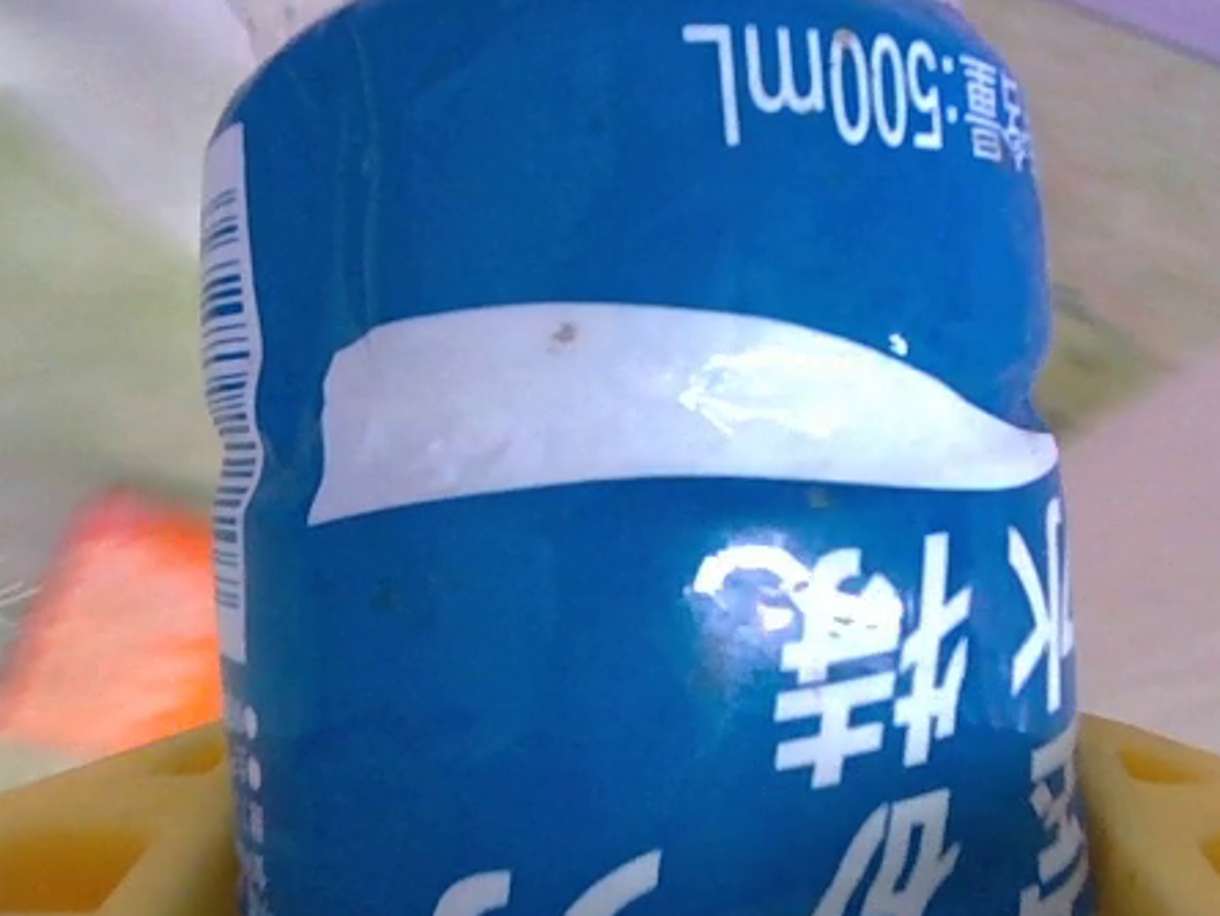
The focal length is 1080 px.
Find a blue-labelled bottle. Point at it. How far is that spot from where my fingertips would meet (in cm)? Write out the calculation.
Where the fingertips would meet: pixel (670, 706), depth ≈ 9.5 cm
Blue-labelled bottle: pixel (642, 514), depth ≈ 5.3 cm
Ahead = object depth - fingertip depth = 5.3 - 9.5 = -4.2 cm
Right of the fingertips ≈ -0.2 cm
Down from the fingertips ≈ -2.3 cm
Distance = √(ahead² + right² + down²) = √((-4.2)² + (-0.2)² + (-2.3)²) = 4.8 cm
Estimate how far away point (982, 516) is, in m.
0.06
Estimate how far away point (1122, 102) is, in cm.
67.3
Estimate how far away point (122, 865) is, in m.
0.06
